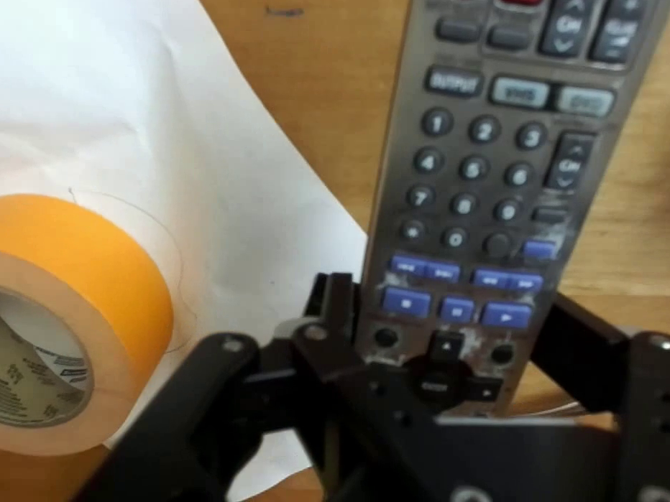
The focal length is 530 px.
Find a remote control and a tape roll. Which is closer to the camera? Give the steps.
Remote control: at (525, 57), depth ≈ 11.0 cm
Tape roll: at (30, 260), depth ≈ 20.0 cm
Compare the depths: 11.0 < 20.0
Answer: remote control
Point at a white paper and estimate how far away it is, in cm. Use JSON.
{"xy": [62, 91], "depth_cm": 21.6}
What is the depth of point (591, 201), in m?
0.122
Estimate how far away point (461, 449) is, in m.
0.084
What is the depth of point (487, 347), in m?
0.143
